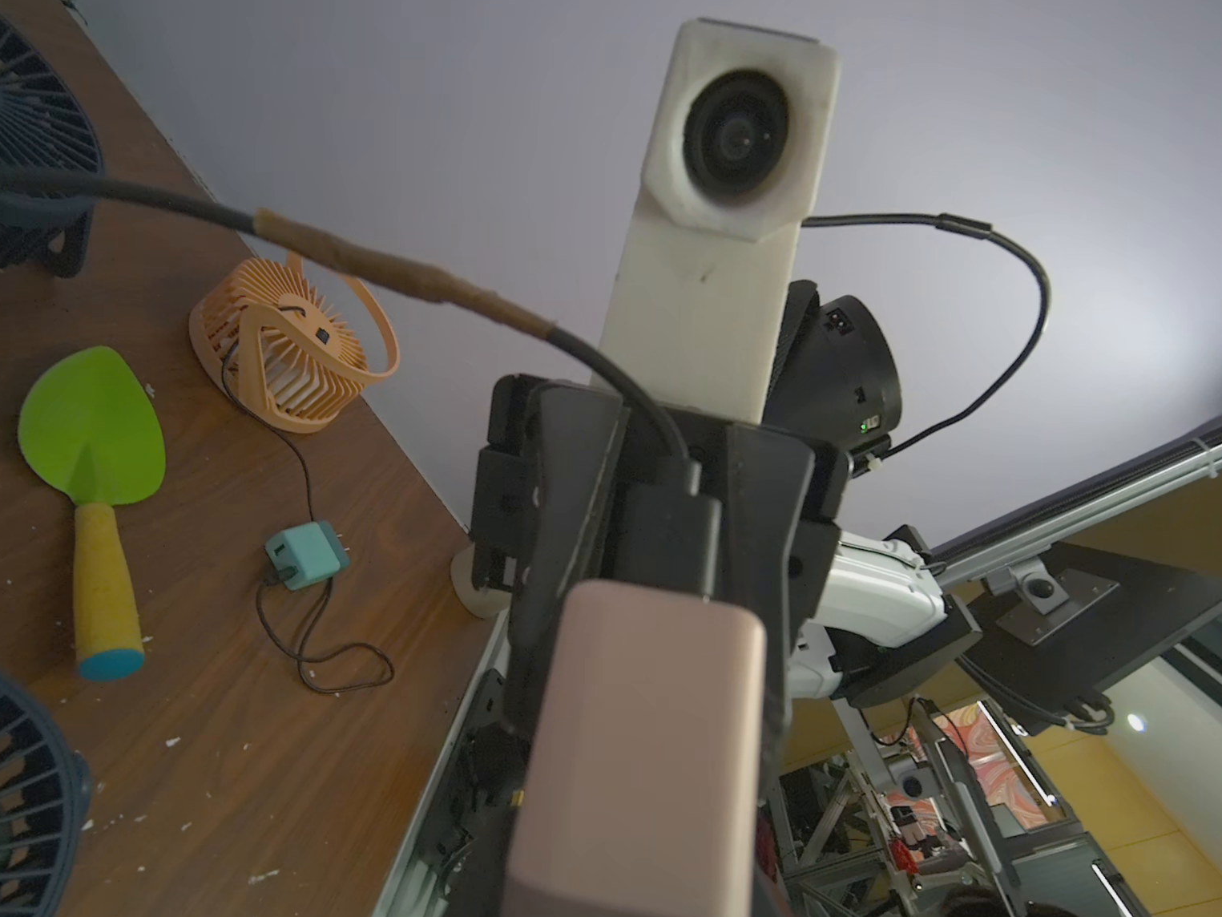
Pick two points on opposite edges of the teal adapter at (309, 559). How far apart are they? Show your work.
True size ≈ 4.4 cm
Edges: (297, 526), (318, 582)
Apparent size = √((318 − 297)² + (582 − 526)²) = 60 px
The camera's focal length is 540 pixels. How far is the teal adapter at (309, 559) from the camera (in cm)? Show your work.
Depth = focal length × true size ÷ apparent size = 540 × 4.4 ÷ 60 = 39.6 cm
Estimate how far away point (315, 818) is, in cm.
34.4
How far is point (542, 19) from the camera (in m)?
0.508
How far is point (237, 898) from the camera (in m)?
0.290
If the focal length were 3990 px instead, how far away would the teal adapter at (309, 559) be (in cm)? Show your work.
Depth = focal length × true size ÷ apparent size = 3990 × 4.4 ÷ 60 = 292.6 cm
